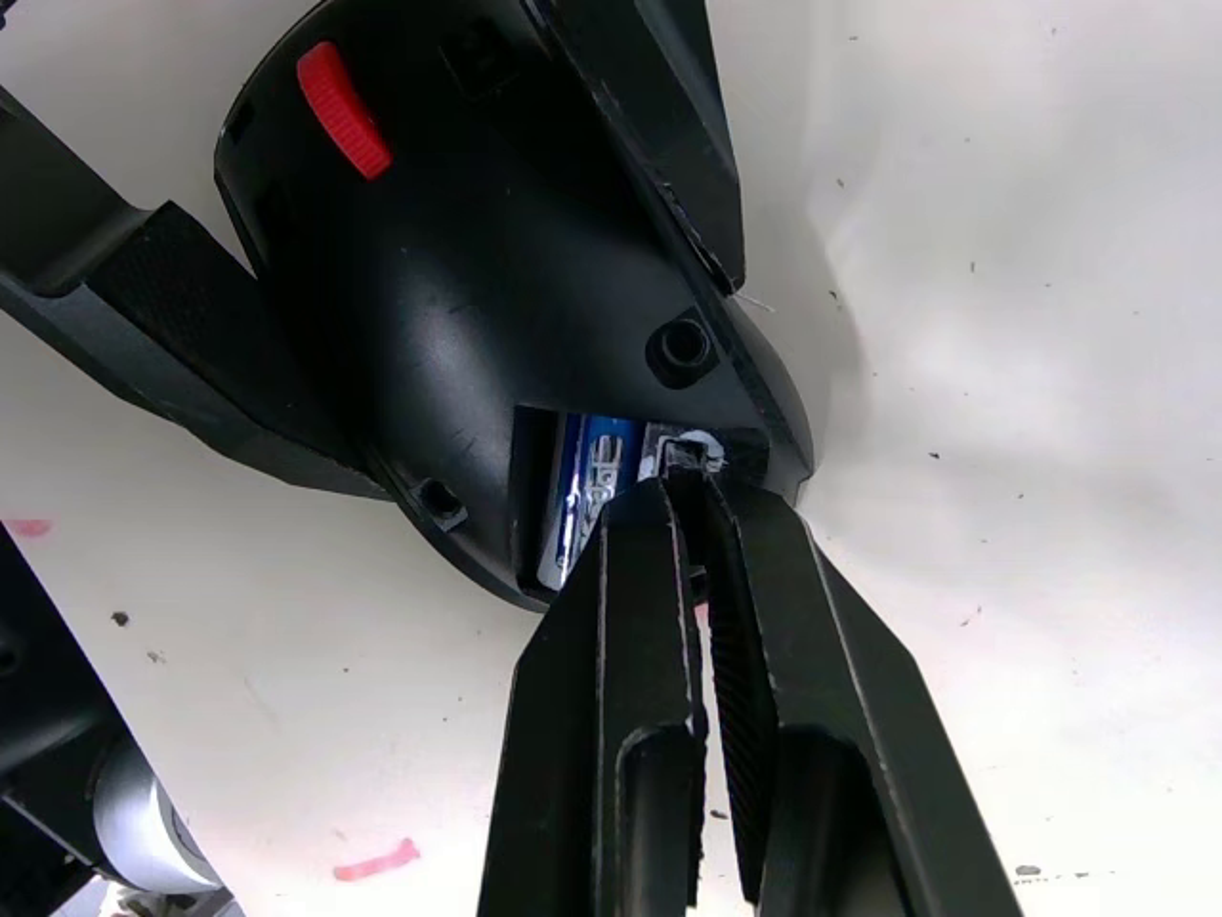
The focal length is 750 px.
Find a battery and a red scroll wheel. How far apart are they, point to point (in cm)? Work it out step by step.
Battery: at (583, 486), depth ~ 11.2 cm
Red scroll wheel: at (346, 109), depth ~ 9.9 cm
Difference in the image plane ~ 5.9 cm
Depth difference = 11.2 - 9.9 = 1.3 cm
Total distance = sqrt(difference in the image plane**2 + depth difference**2) = sqrt(5.9**2 + 1.3**2) = 6.0 cm
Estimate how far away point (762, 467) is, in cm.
10.4
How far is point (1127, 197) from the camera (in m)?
0.108
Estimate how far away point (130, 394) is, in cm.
9.4
